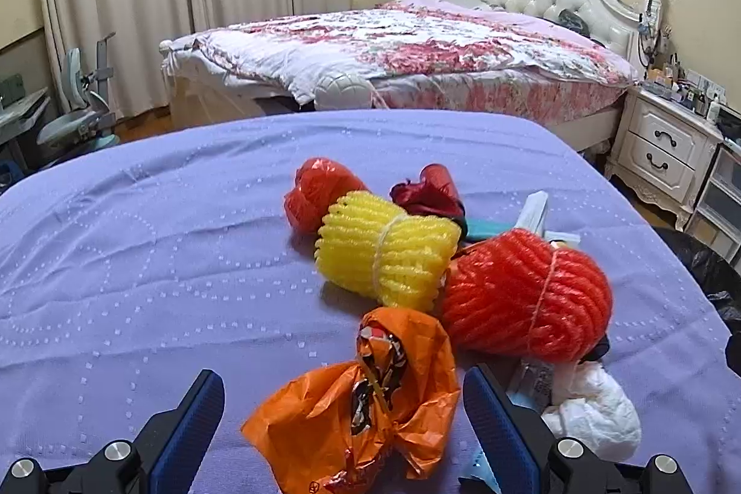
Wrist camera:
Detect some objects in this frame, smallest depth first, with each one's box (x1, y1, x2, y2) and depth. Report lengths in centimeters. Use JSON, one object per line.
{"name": "white crumpled plastic bag", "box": [542, 362, 642, 462], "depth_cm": 11.4}
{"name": "red foam net bundle", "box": [442, 229, 612, 363], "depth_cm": 13.7}
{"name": "yellow foam net bundle", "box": [315, 191, 461, 312], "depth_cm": 17.3}
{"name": "red foam net bundle", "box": [284, 158, 367, 235], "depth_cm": 21.2}
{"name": "office chair", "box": [37, 33, 120, 167], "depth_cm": 163.1}

